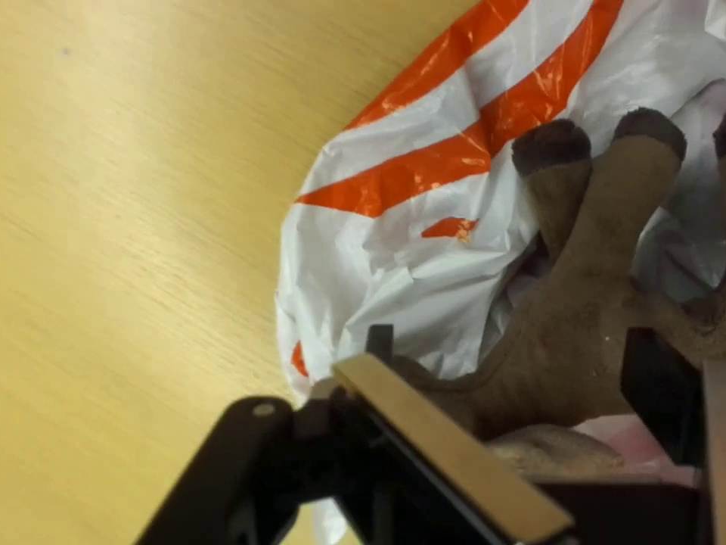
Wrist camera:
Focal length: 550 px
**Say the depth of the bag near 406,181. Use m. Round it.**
0.26m

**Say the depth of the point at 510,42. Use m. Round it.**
0.23m

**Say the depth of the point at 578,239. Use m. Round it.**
0.20m

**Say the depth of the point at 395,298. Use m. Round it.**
0.26m

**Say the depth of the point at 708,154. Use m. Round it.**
0.22m

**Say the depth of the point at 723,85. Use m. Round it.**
0.22m

